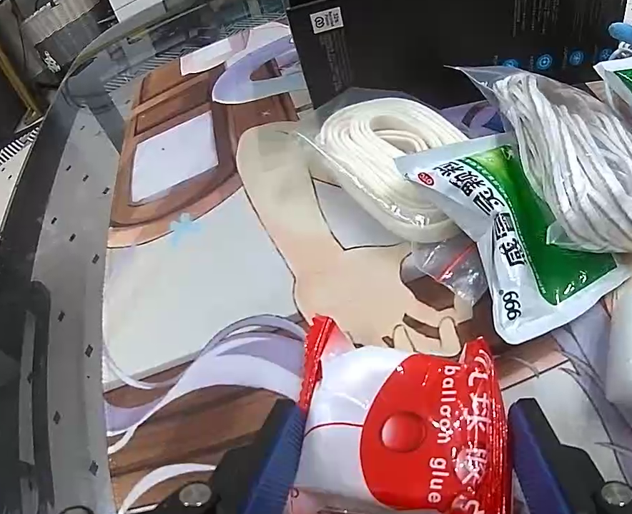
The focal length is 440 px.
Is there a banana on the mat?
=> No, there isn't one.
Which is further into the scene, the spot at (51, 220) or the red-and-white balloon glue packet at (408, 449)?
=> spot at (51, 220)
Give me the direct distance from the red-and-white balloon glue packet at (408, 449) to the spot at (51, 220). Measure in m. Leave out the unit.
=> 0.322
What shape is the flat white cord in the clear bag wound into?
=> It is wound into an oval coil.
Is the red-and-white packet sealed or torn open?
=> The red-and-white packet appears sealed.
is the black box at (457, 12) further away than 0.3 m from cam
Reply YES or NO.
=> NO
